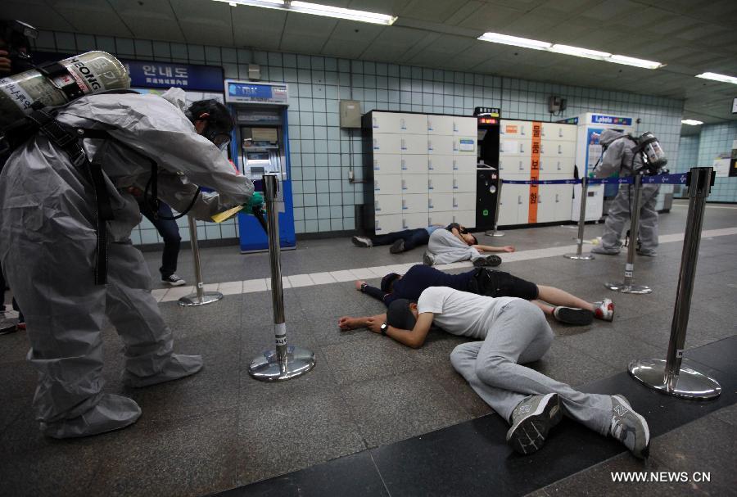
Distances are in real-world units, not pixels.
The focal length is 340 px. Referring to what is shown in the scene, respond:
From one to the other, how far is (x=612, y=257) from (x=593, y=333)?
8.37 feet

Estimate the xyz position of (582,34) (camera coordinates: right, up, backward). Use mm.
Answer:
(2968, 2963, -4660)

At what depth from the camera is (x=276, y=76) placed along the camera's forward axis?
5047 millimetres

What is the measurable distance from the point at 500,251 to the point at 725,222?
5.99 m

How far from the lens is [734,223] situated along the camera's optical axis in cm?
646

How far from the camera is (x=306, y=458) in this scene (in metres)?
1.12

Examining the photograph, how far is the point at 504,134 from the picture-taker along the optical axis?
20.2 feet

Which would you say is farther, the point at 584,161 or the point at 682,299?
the point at 584,161

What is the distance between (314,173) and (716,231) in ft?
22.3

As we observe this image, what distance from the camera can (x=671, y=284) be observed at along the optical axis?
2.91 metres

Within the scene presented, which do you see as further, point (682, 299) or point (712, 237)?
point (712, 237)

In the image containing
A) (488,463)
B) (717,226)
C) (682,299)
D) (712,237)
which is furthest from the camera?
(717,226)

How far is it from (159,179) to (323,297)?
1.51m

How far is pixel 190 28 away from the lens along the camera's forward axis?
4.15 meters

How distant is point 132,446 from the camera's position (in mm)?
1196

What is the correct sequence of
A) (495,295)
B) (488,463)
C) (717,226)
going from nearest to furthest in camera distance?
(488,463)
(495,295)
(717,226)

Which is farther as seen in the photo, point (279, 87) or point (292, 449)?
point (279, 87)

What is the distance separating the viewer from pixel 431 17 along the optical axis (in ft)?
13.4

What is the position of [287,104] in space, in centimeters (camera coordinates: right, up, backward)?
(-103, 183, -427)

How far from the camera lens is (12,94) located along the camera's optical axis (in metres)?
1.11

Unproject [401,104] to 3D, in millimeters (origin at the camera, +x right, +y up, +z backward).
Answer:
(569, 2473, -5770)

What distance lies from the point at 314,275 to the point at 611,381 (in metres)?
2.58

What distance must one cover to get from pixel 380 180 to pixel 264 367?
4086mm
